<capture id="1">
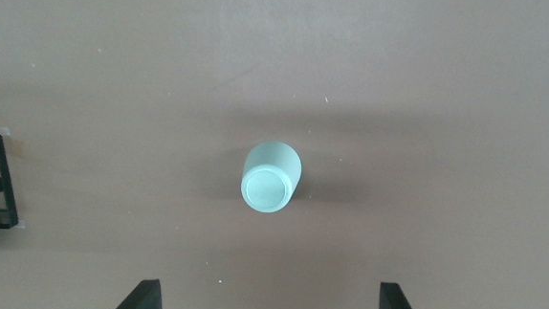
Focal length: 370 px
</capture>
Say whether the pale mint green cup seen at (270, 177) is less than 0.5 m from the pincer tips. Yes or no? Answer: yes
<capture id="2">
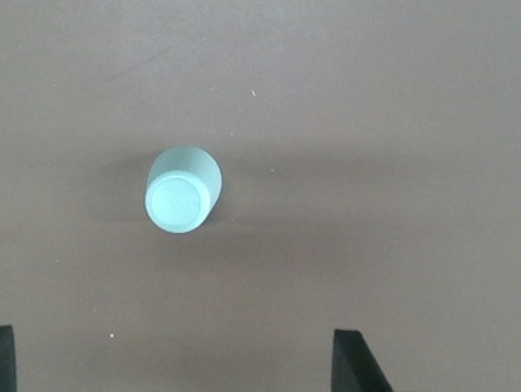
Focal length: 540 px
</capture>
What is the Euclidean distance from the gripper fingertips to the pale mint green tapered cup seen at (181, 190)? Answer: ~0.303 m
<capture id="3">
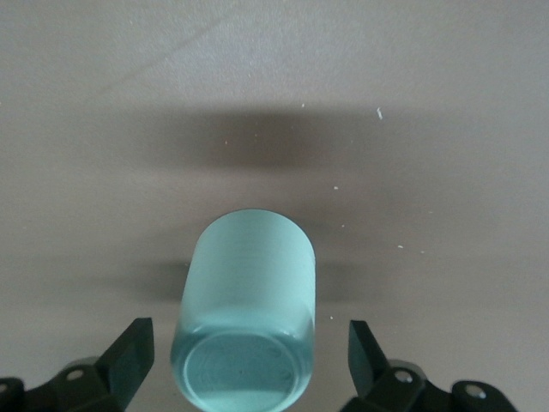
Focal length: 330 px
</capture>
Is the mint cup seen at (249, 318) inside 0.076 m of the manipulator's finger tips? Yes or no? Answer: yes
